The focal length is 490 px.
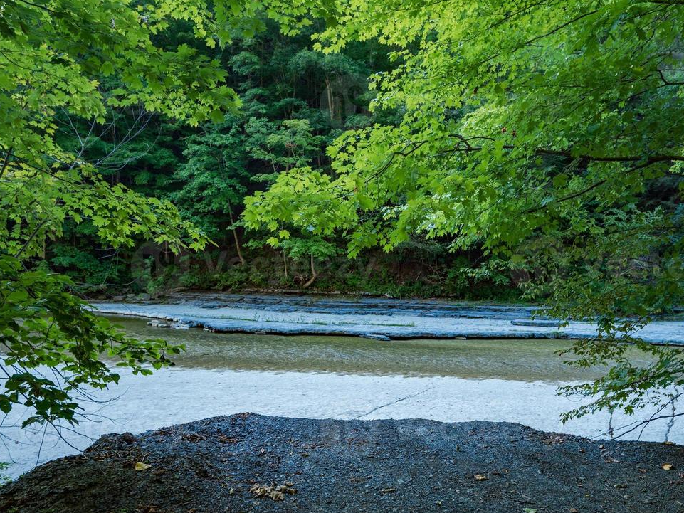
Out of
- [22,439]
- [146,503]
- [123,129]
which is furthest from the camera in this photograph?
[123,129]

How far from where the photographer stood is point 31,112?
12.1 ft

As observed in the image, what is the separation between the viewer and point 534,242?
10.3ft

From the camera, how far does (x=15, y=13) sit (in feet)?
8.99

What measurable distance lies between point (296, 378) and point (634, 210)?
5.73 m

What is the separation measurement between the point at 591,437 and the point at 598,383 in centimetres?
124

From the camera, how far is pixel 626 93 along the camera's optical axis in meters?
3.07

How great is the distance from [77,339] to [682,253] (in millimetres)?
3809

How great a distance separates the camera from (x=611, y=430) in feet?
14.5

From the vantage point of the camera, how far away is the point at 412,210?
2.95 m

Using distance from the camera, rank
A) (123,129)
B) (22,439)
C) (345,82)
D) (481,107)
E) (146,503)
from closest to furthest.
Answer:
(146,503) < (481,107) < (22,439) < (123,129) < (345,82)

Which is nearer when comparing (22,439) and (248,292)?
(22,439)

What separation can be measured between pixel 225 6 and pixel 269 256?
816 inches

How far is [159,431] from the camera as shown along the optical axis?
423 cm

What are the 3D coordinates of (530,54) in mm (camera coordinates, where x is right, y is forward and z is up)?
(1493, 3814, 1584)

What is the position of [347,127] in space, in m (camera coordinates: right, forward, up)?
(0.33, 21.02, 5.35)

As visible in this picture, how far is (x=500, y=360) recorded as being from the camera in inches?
373

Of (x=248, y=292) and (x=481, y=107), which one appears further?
(x=248, y=292)

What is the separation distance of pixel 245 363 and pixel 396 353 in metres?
3.15

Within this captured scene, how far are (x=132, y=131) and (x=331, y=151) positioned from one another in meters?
1.91

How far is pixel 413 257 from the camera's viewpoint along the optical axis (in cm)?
2200

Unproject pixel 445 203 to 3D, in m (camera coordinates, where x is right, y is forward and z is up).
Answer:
(0.63, 2.91, 0.32)

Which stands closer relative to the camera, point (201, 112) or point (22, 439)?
point (201, 112)
